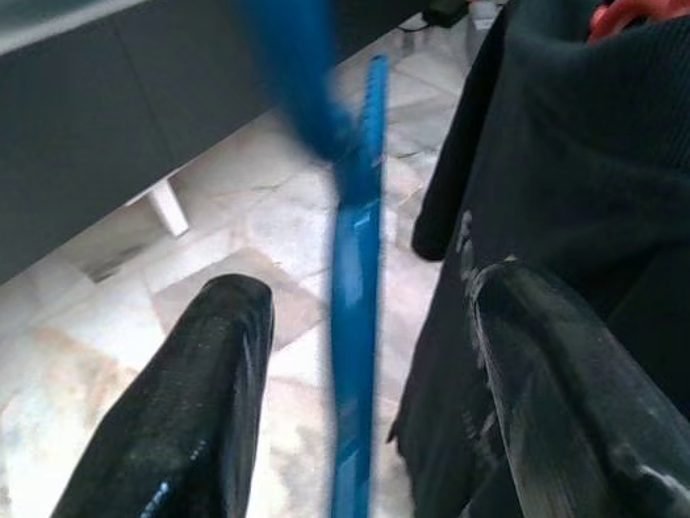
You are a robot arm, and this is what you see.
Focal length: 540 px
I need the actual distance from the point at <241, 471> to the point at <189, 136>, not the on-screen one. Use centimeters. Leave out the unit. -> 95.6
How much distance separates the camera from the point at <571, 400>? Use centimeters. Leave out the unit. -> 6.4
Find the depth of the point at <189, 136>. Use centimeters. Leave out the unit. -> 95.7
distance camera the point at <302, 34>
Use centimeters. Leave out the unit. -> 8.1
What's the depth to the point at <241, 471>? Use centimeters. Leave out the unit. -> 7.2
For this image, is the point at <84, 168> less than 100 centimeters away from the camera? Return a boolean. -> True
